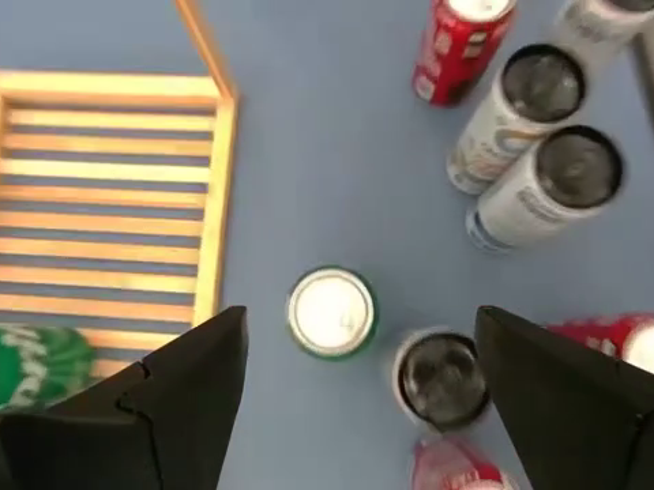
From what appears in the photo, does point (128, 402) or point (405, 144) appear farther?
point (405, 144)

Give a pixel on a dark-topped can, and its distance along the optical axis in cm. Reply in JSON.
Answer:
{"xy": [440, 379], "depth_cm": 25.0}

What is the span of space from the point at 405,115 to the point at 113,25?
1.067 feet

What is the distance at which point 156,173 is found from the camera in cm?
43.5

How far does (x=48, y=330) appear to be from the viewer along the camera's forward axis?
0.37 metres

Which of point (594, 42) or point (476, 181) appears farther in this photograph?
point (476, 181)

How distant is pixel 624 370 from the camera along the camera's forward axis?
0.233 ft

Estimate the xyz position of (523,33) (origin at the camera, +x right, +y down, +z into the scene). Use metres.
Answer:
(0.203, -0.218, 0.455)

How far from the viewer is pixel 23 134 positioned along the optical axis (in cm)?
44.9

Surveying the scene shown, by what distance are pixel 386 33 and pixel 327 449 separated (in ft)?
1.35

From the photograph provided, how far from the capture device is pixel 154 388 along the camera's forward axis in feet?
0.21

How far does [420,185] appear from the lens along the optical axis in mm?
428

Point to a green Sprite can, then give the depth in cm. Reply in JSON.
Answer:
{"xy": [331, 312], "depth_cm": 29.0}

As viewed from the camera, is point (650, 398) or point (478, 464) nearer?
point (650, 398)

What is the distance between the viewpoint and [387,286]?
411mm

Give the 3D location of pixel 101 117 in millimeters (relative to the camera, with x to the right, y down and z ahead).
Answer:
(-232, -131, 449)

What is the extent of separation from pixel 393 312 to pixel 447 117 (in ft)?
0.66

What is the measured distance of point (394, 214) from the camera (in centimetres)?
42.3

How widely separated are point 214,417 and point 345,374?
0.33 meters
